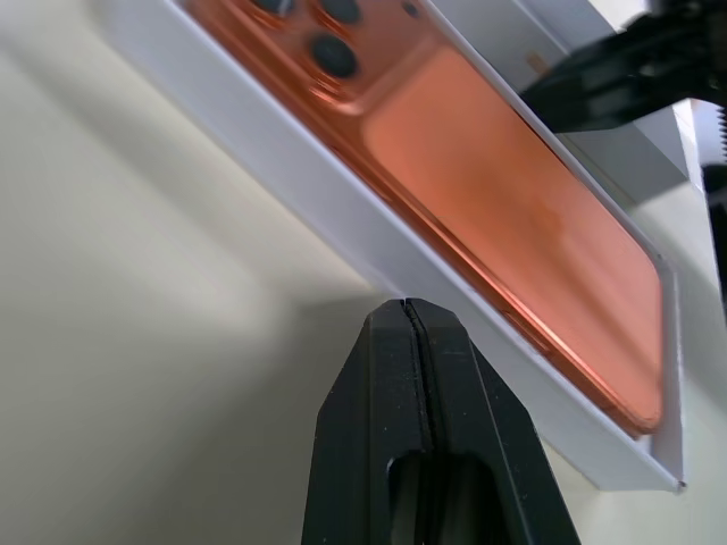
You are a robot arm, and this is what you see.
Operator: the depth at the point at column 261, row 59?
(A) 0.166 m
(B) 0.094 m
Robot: (B) 0.094 m
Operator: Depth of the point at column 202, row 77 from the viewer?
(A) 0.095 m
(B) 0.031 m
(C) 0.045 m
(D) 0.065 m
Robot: (A) 0.095 m
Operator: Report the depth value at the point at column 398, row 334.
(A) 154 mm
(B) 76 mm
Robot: (B) 76 mm
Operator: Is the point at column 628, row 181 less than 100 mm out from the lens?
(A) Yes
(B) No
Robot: (B) No
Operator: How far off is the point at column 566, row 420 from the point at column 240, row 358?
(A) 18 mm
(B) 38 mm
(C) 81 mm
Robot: (C) 81 mm
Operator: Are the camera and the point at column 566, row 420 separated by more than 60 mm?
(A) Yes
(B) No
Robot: (A) Yes
